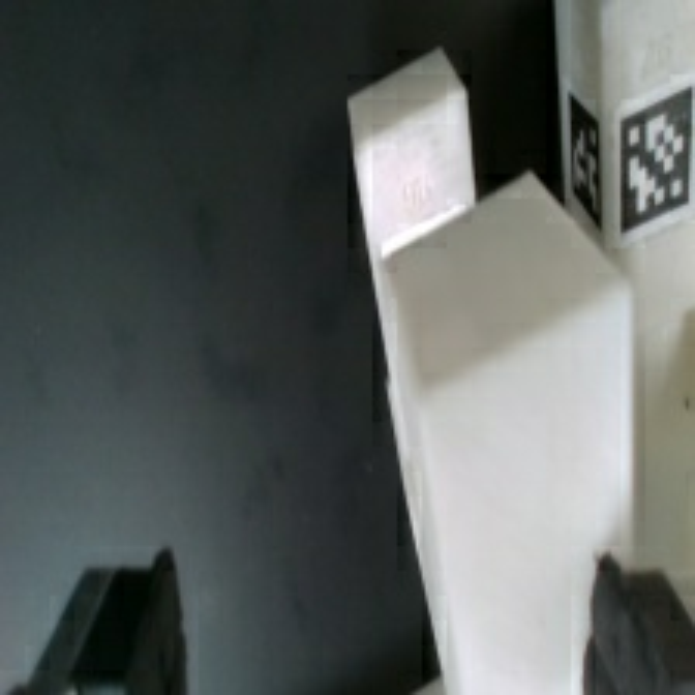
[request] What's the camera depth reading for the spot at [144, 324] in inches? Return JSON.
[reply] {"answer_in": 6.8}
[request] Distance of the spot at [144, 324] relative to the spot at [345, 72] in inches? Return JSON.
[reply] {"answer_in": 3.4}
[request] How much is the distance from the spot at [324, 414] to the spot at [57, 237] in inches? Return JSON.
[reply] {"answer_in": 3.8}
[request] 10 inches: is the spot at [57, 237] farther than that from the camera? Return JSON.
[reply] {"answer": false}
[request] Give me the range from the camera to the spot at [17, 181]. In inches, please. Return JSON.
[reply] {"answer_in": 6.3}
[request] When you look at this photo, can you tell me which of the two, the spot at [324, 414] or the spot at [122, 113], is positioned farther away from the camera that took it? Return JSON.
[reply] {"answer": "spot at [324, 414]"}
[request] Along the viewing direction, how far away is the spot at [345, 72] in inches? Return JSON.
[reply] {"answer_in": 6.5}
